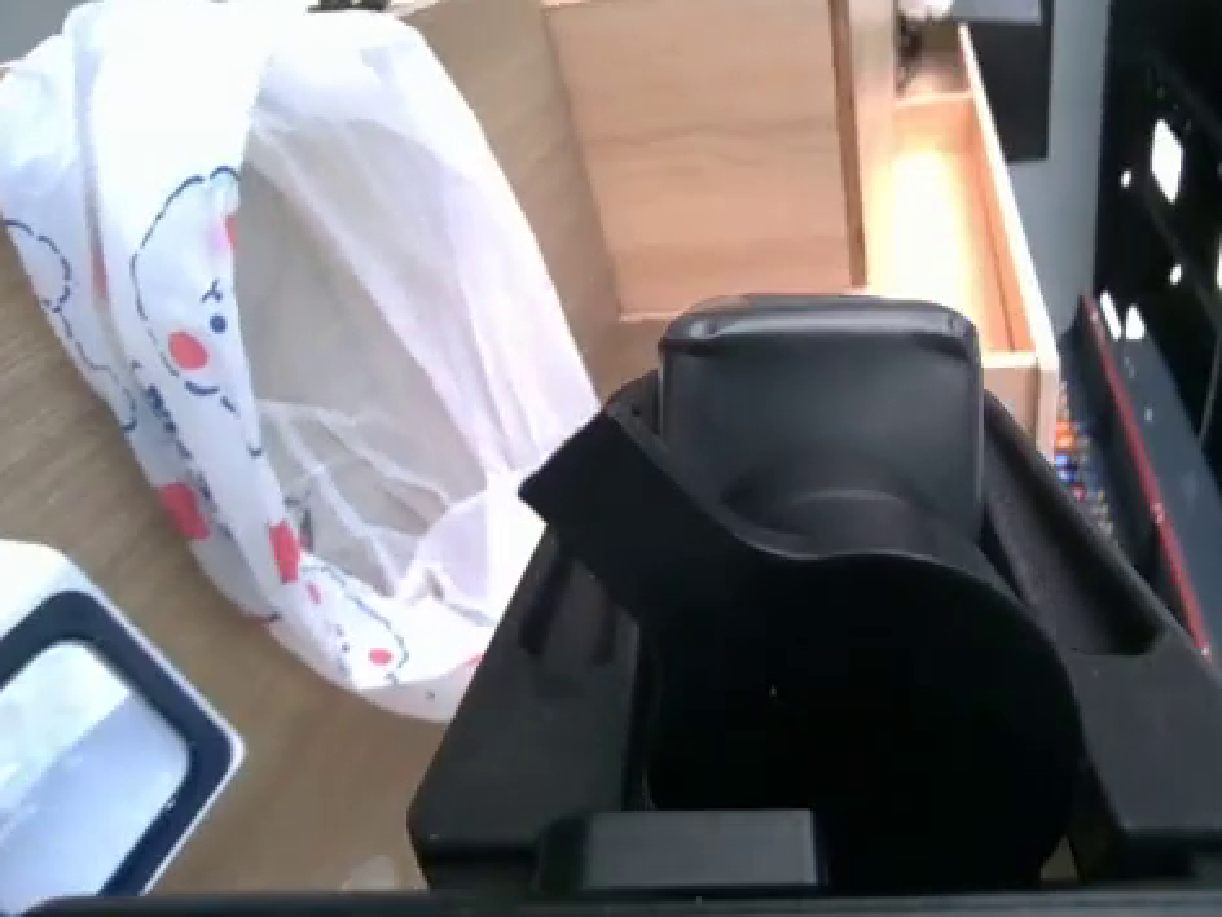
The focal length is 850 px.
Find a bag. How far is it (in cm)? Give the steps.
Position in the image: (273, 239)
Opposite edges: (132, 445), (515, 204)
Size in the image = sqrt((515 - 132)**2 + (445 - 204)**2) = 453 px
Physical size ~ 20.3 cm
Distance from the camera = focal length * physical size / size in the image = 850 * 20.3 / 453 = 38.1 cm
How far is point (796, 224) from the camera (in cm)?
80.5
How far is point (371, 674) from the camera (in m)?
0.379
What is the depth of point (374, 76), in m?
0.371
